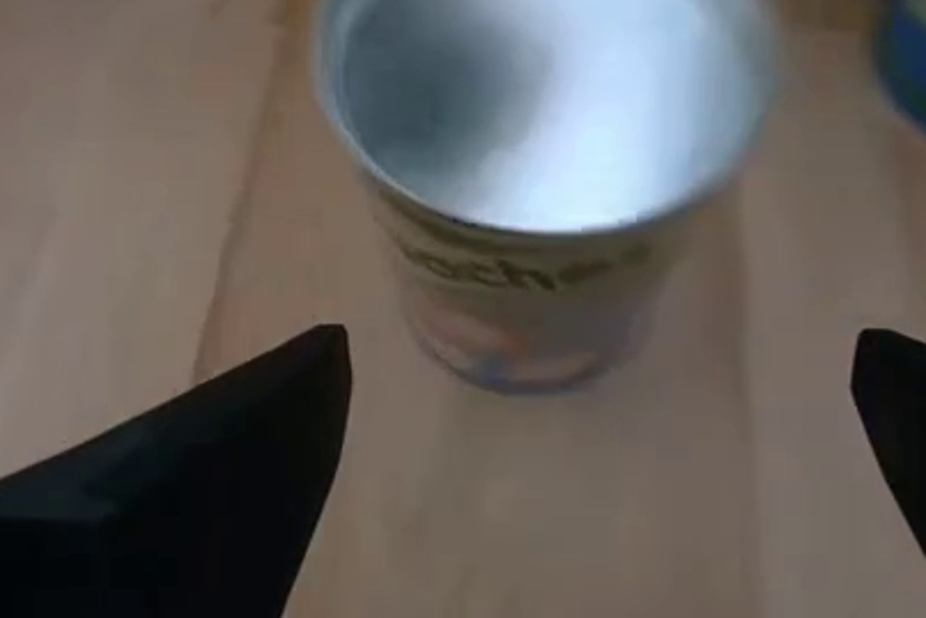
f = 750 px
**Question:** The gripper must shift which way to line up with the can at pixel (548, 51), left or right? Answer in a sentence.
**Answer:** Horizontally, the can at pixel (548, 51) is offset from the gripper to the left.

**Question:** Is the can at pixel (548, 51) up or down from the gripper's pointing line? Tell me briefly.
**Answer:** The gripper should go up.

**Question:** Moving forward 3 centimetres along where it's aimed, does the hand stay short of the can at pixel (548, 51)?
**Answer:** no

